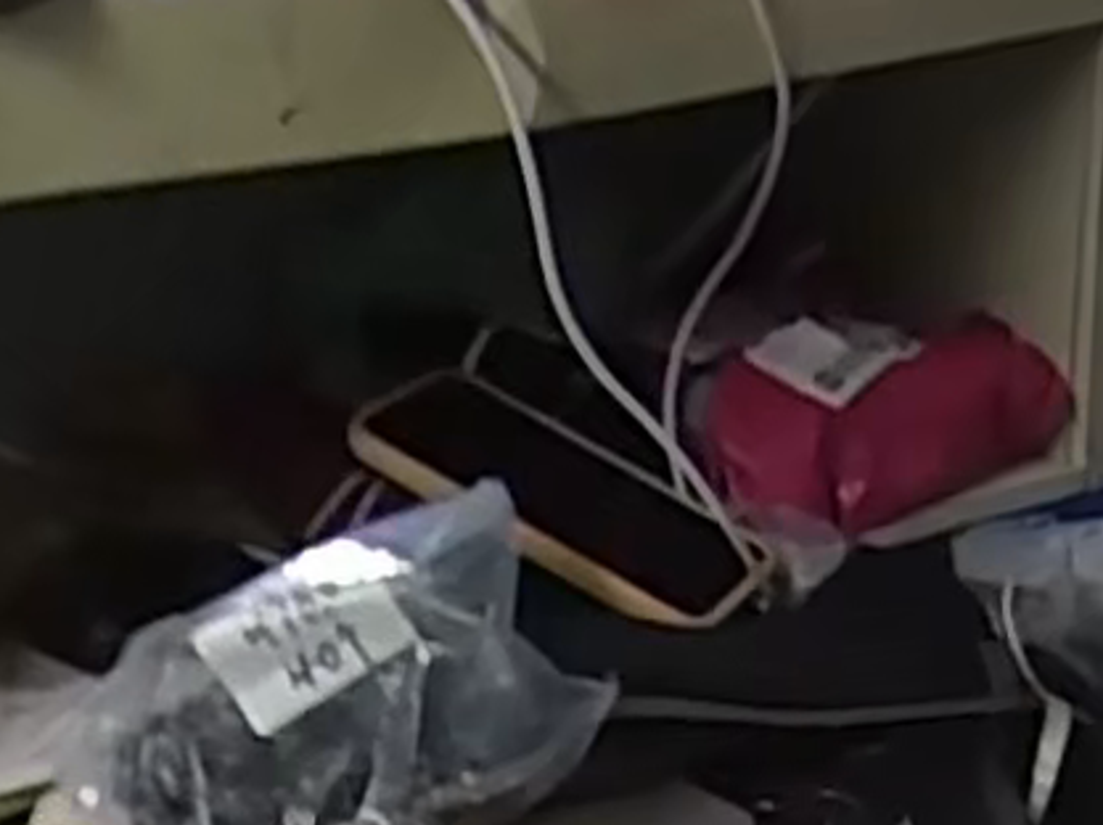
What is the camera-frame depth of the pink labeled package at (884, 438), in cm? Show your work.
Edges: (728, 509), (1021, 337)
Actual size across the line of sight ≈ 14.8 cm
Apparent size = √((1021 − 728)² + (509 − 337)²) = 340 px
Focal length ≈ 1850 px
Distance = focal length × actual size / apparent size = 1850 × 14.8 / 340 = 80.5 cm
